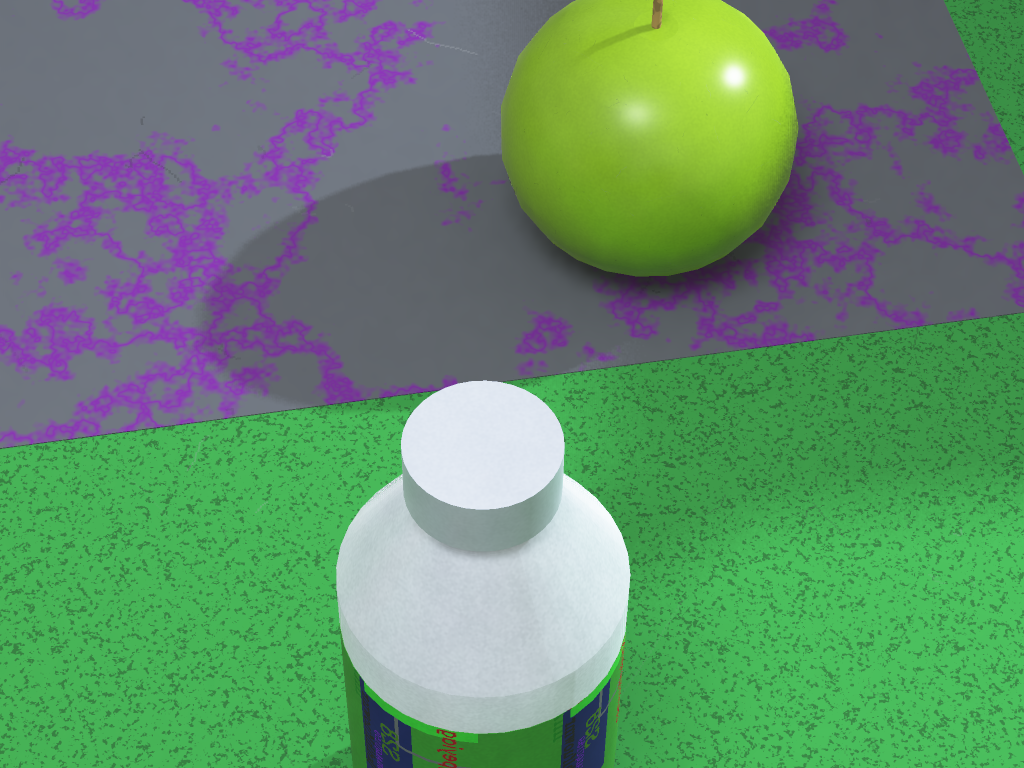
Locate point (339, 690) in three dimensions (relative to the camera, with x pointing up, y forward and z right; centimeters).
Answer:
(-7.3, 52.7, -4.1)

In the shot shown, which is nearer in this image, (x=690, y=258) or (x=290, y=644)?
(x=290, y=644)

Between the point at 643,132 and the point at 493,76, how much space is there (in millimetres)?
116

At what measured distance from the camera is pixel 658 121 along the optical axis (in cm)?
55.7

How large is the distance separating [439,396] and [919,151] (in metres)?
0.276

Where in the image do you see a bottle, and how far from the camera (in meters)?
[483,597], 0.411 meters

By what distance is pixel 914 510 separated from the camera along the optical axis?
562 millimetres

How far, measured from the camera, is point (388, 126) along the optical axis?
649 mm

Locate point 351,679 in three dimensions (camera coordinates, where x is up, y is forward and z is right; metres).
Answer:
(-0.059, 0.445, -0.032)

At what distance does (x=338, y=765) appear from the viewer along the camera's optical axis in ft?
1.685

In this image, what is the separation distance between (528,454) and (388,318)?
204mm

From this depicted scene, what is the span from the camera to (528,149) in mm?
575

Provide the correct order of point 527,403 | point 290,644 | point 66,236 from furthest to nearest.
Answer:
point 66,236 → point 290,644 → point 527,403

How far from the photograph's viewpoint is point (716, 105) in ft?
1.837

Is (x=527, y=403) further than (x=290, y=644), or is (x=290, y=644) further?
(x=290, y=644)

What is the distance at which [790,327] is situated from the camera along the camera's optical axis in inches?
23.64

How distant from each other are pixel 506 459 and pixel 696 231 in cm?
18.4

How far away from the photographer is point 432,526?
40.5cm
